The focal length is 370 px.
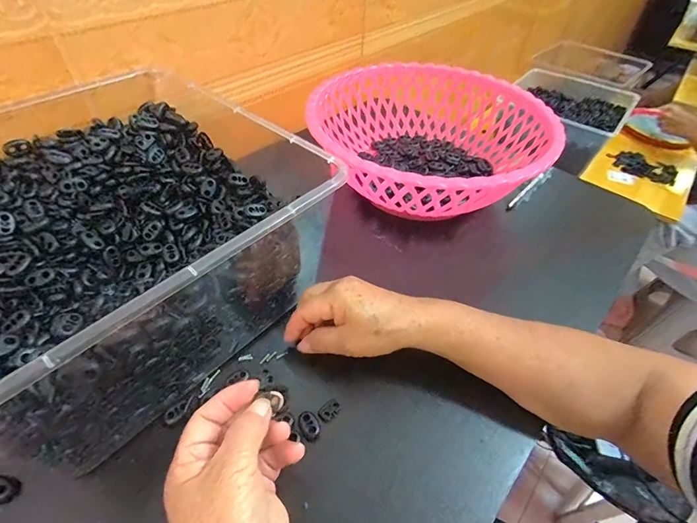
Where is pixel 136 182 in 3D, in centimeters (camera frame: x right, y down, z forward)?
(-20.8, -7.7, 36.4)

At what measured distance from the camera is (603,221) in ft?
2.992

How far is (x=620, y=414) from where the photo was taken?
0.268m

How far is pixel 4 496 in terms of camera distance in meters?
0.255

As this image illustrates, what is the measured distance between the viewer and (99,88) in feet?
1.267

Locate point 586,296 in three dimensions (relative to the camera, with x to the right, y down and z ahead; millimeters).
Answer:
(703, 104, 1097)

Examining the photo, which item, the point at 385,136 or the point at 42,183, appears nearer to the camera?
the point at 42,183

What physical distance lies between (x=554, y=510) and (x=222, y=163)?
1021 millimetres

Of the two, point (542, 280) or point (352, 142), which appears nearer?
point (352, 142)

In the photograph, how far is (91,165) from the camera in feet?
1.158

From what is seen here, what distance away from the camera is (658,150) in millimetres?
1002

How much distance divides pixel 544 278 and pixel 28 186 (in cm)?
116.4

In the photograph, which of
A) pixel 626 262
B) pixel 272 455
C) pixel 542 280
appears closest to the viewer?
pixel 272 455

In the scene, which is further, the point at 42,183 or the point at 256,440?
the point at 42,183

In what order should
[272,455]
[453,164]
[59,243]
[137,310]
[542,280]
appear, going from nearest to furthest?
[137,310] → [272,455] → [59,243] → [453,164] → [542,280]

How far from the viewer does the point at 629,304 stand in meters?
1.078

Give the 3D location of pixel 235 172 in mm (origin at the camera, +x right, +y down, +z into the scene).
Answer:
(-116, -92, 382)

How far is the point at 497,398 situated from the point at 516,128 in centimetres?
36.2

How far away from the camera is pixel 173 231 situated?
1.166 ft

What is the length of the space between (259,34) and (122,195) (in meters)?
0.290

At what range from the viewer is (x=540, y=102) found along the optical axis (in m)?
0.470

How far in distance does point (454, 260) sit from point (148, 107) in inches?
37.29

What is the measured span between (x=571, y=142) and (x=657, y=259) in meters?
0.370
